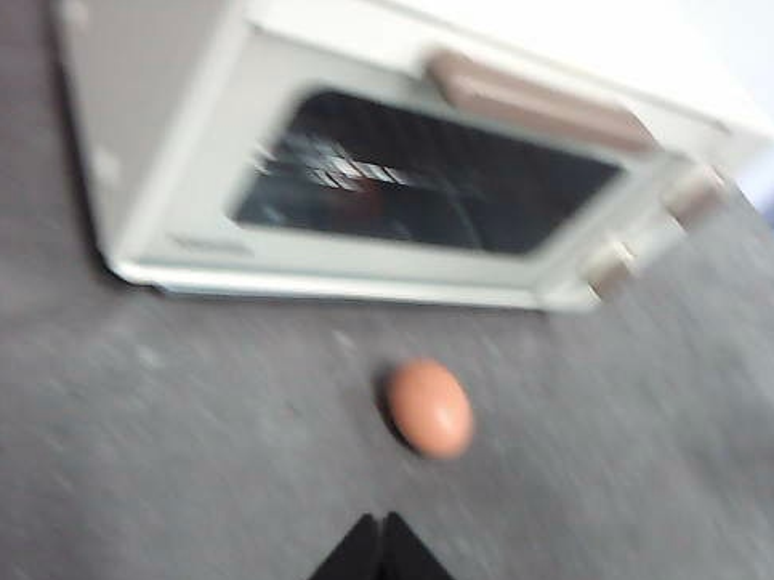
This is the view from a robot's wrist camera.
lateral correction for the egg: 2.5 centimeters to the right
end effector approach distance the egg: 27.0 centimeters
